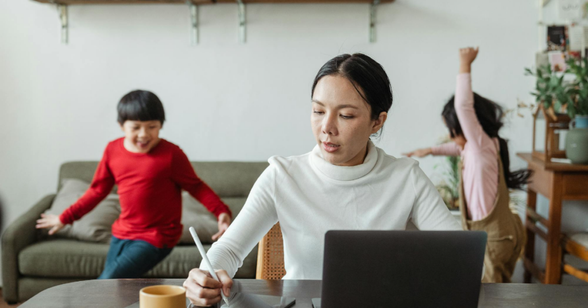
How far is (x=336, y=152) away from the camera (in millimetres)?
1182

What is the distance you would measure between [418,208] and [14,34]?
2897 millimetres

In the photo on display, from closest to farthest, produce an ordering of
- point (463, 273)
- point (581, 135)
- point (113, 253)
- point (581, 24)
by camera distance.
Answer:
point (463, 273)
point (113, 253)
point (581, 135)
point (581, 24)

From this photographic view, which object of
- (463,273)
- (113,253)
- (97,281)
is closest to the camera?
(463,273)

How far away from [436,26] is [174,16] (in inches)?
63.9

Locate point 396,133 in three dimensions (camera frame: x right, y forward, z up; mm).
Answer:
(645, 3082, 128)

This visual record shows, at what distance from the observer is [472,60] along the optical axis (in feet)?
6.84

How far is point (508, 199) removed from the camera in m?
2.27

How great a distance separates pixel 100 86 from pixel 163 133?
1.62 feet

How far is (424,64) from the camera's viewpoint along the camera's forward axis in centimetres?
303

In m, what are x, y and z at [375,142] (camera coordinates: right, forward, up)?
(0.24, 1.47, 0.04)

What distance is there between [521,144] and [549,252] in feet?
2.60

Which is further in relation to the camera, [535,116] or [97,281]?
[535,116]

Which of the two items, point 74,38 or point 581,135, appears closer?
point 581,135

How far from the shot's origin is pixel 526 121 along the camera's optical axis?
3020 mm

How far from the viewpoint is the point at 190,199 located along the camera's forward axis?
2.87m

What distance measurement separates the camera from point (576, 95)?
8.10 feet

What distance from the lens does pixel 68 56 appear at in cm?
309

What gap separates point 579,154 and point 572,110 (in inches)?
8.6

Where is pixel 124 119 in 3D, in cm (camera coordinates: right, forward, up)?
(-65, 189, 13)

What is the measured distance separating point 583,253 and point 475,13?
1.52 metres

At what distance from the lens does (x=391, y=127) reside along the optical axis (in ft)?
10.00

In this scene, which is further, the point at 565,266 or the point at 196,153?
the point at 196,153
